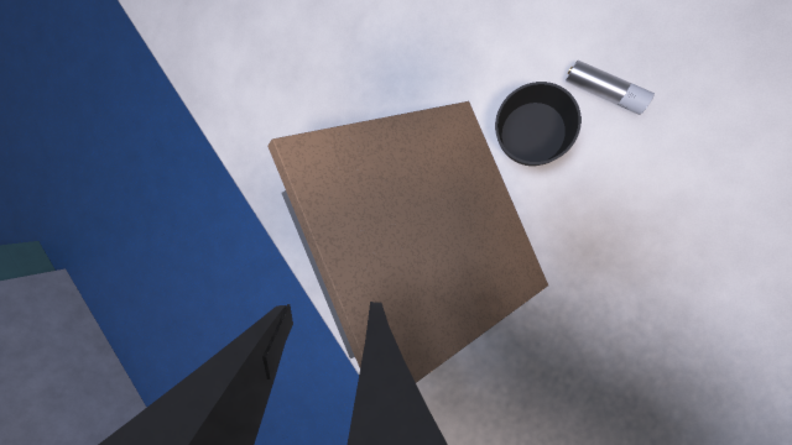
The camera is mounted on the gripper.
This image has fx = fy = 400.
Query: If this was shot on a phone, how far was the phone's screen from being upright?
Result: 73 deg
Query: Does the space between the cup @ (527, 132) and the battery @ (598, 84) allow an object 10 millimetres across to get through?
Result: yes
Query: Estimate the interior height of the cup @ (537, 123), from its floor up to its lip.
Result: 44 millimetres
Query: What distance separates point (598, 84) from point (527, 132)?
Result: 49 millimetres
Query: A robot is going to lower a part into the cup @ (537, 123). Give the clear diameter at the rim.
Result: 43 millimetres
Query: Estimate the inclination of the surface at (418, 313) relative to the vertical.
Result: 38 deg
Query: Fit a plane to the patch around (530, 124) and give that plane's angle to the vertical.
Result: 90 deg
